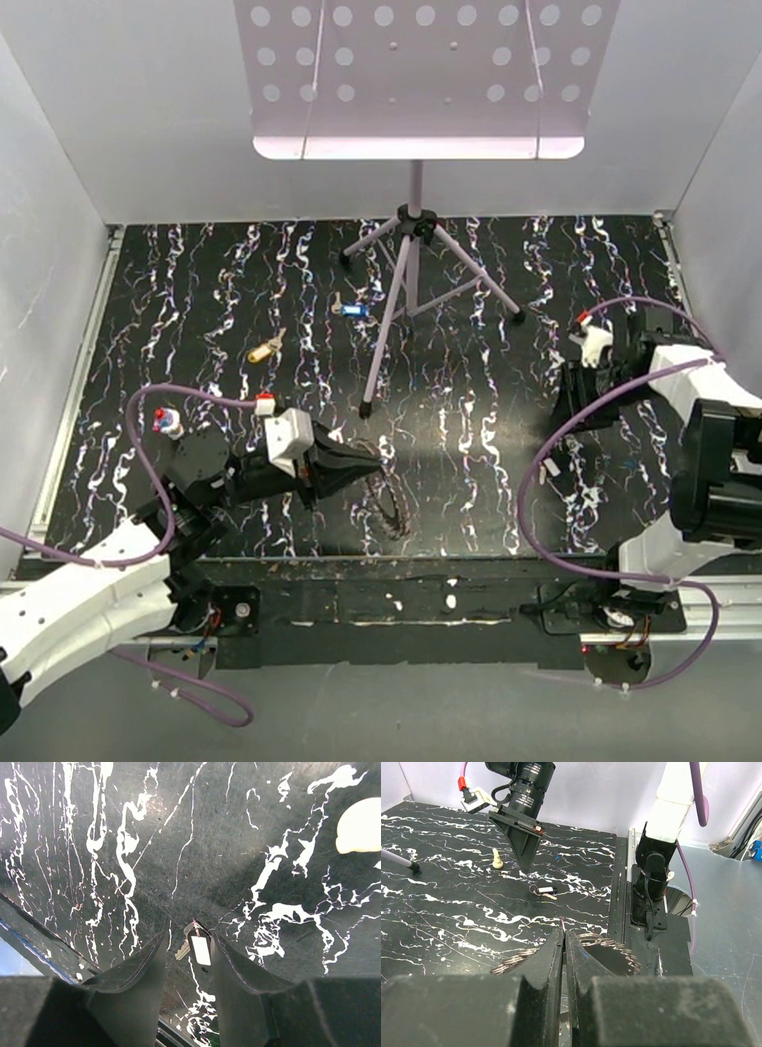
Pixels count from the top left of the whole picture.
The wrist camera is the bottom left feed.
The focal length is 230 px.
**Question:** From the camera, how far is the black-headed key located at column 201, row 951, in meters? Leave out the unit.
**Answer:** 0.203

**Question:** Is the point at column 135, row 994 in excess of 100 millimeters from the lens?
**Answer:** no

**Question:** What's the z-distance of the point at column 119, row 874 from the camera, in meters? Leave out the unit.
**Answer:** 0.221

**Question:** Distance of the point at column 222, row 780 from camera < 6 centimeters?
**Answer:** no

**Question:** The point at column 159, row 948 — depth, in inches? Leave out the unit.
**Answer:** 4.7

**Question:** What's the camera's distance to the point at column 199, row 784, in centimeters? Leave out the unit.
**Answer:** 14.8

